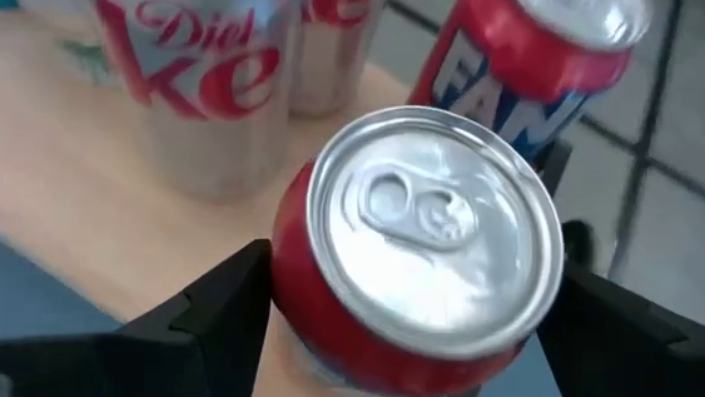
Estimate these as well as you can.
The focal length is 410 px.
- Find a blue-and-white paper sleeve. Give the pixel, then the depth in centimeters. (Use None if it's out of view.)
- None
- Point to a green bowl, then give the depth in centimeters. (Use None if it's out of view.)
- None
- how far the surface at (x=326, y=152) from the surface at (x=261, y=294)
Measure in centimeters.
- 3.4 centimetres
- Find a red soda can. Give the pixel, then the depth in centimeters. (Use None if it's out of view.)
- (x=417, y=271), 7.5 centimetres
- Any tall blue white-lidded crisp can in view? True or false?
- false
